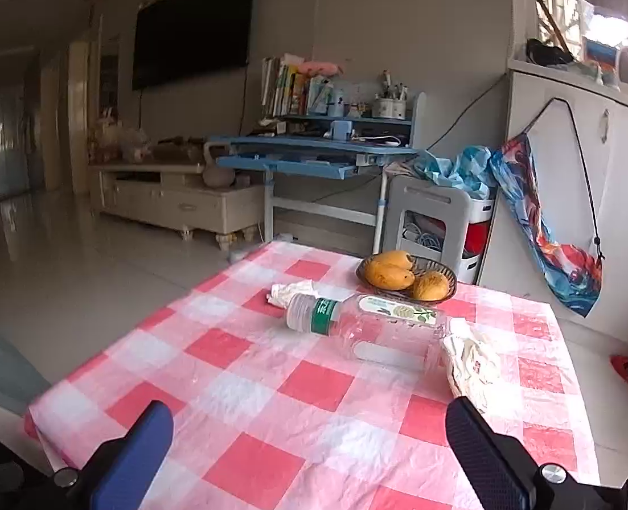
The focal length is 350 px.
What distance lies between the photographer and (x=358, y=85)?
5.063 feet

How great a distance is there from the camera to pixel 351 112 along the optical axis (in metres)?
1.547

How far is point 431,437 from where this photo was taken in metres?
0.247

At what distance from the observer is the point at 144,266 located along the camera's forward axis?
1.586 m

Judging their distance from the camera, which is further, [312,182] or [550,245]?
[312,182]

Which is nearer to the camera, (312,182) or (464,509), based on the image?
(464,509)

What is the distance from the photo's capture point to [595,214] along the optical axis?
958 millimetres

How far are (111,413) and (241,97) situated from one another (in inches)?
78.56

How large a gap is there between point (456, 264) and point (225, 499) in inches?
47.82

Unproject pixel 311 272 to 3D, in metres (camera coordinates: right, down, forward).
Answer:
(-0.004, 0.026, 0.534)

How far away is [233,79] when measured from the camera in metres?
1.899

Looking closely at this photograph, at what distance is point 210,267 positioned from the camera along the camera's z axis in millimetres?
1595

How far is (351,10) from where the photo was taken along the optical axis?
1.424 metres

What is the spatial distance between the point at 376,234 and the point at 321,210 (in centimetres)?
28.9

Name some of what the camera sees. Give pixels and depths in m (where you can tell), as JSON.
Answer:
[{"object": "green label", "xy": [321, 316], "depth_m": 0.348}, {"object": "dark woven basket", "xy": [407, 295]}, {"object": "wrinkled cream-coloured plastic bag", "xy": [471, 364], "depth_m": 0.287}, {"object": "crumpled white tissue", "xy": [292, 292]}]

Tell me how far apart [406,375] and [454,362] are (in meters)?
0.058

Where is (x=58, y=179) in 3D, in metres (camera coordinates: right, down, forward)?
(-3.267, -1.120, 3.589)

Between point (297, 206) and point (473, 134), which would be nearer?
point (473, 134)
